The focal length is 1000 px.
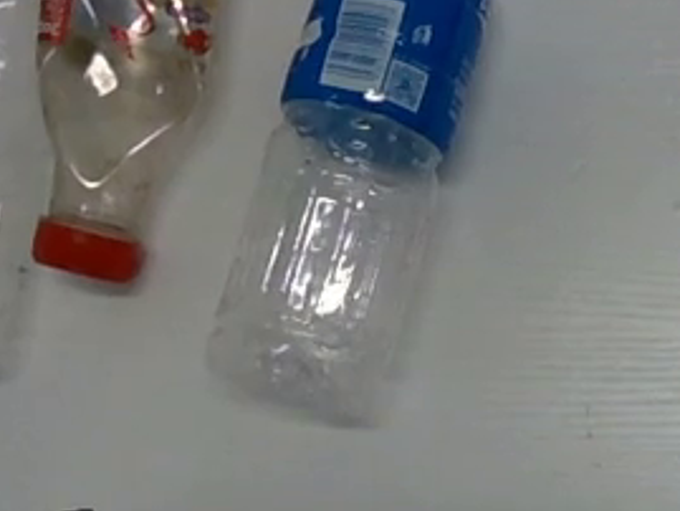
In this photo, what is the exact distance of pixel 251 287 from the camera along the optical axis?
0.396m

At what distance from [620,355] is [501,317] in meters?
0.045

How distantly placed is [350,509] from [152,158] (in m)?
0.156

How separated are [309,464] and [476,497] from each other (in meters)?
0.066

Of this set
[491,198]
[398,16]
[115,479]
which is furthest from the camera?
[115,479]

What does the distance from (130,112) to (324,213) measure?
83 millimetres

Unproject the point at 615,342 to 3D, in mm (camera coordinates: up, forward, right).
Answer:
(-31, 349, 99)

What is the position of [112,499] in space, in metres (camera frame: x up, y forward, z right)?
(-0.099, 0.399, -0.092)

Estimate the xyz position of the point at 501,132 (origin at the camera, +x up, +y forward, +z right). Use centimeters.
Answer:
(4.5, 37.7, 6.1)

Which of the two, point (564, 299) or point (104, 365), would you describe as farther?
point (104, 365)

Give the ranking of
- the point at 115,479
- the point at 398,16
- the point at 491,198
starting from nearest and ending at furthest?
1. the point at 398,16
2. the point at 491,198
3. the point at 115,479

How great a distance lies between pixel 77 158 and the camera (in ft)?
1.288

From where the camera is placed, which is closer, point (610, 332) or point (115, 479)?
point (610, 332)

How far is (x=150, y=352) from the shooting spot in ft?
1.329

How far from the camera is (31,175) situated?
0.438m

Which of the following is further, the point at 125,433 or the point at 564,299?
the point at 125,433

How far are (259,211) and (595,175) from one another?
13.1 cm

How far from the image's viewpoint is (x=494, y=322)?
36.4 cm

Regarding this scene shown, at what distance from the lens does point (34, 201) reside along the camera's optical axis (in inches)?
17.12

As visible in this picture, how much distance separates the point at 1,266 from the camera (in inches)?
17.11

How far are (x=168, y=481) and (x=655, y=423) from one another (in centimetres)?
19.0

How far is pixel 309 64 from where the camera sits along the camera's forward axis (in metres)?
0.344

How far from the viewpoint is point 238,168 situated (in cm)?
40.9
